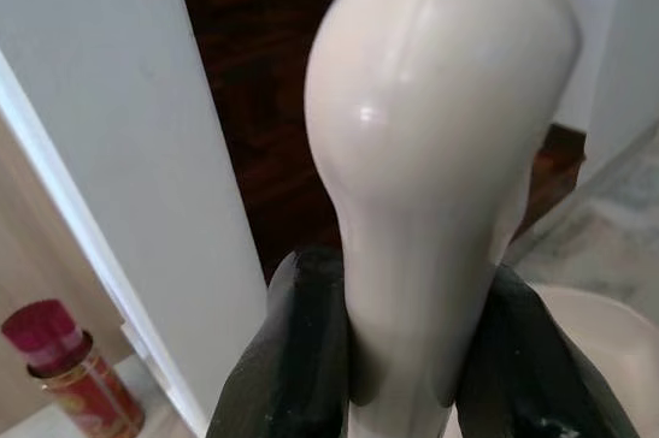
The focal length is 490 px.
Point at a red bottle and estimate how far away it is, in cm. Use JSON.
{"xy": [64, 360], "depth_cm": 80.9}
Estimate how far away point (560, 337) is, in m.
0.066
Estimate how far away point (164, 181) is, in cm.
47.7
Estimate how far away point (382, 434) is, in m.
0.090
